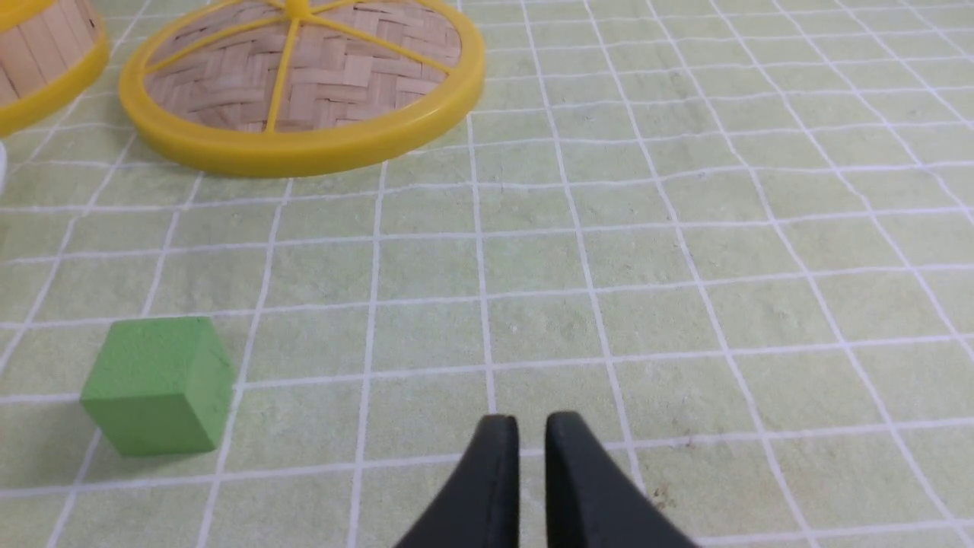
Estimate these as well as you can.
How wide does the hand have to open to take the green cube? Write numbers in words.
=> Two inches.
